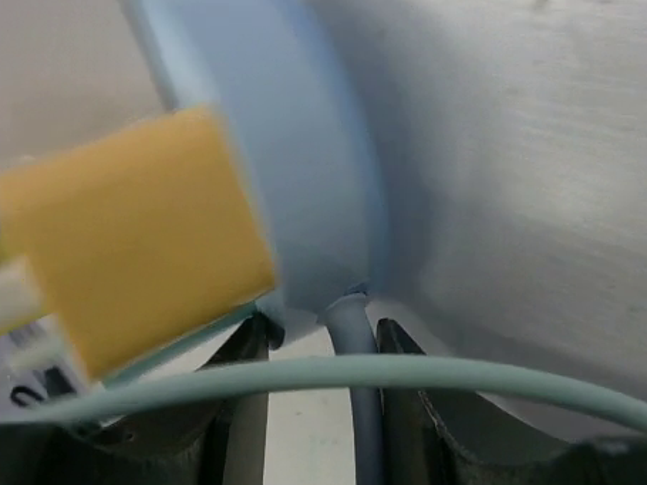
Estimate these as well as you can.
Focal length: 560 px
<question>How far is the surface at column 484, row 107 from me, looking through this camera?
Options: 5 inches | 3 inches</question>
<answer>5 inches</answer>
<question>What's the camera's distance to the surface at column 276, row 182?
Options: 4 inches | 7 inches</question>
<answer>4 inches</answer>
<question>Check whether the distance from the camera to the surface at column 461, row 226 exceeds 8.2 inches.
Options: No | Yes</question>
<answer>No</answer>
